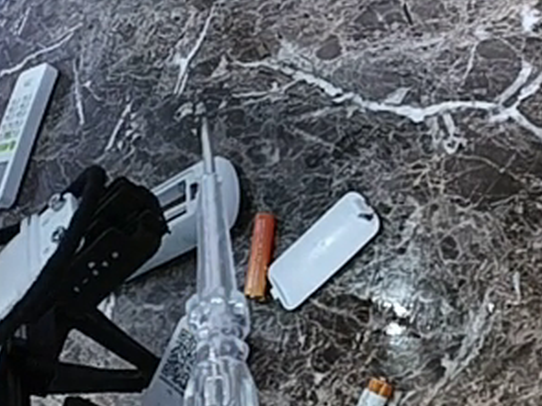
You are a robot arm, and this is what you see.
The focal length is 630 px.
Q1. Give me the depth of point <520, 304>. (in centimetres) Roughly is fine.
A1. 23 cm

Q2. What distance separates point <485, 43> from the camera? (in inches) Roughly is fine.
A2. 11 in

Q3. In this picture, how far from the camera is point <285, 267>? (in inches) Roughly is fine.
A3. 12 in

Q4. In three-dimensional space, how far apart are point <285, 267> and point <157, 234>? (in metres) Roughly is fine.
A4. 0.09 m

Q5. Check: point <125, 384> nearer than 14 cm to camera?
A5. no

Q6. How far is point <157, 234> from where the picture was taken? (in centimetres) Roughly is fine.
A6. 22 cm

